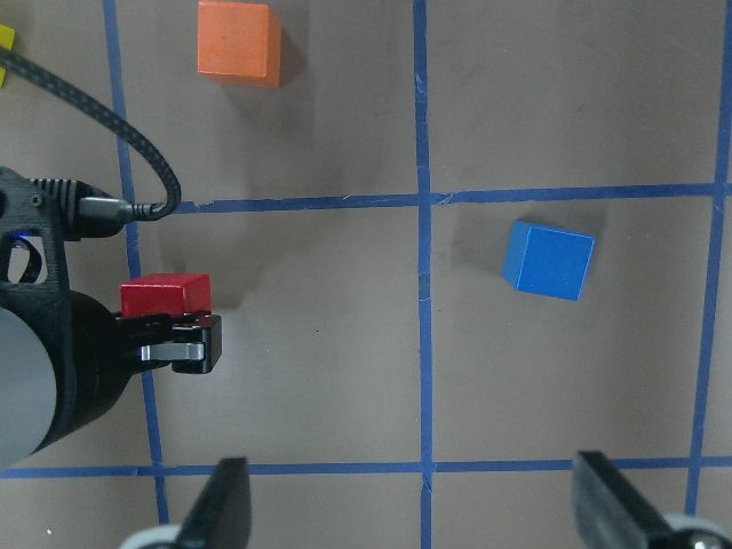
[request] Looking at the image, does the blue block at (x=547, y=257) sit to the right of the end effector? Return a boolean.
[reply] True
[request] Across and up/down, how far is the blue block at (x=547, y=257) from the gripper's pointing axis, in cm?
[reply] It's 12 cm right and 4 cm up.
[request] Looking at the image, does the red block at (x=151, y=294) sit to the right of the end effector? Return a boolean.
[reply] False
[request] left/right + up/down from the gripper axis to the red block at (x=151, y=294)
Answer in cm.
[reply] Shift 15 cm left and 3 cm up.
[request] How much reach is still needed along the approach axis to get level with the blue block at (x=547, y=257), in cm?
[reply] Around 24 cm to go.
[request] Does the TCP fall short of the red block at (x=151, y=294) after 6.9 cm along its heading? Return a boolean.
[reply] True
